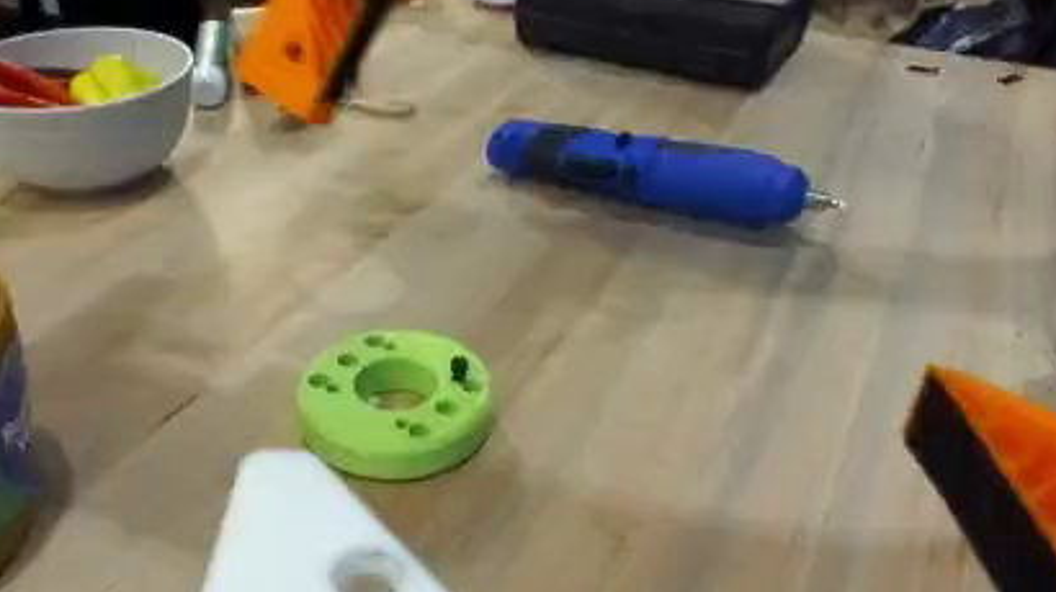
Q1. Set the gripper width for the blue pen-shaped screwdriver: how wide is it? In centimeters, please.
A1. 4.2 cm

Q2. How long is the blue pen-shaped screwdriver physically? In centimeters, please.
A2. 23.4 cm

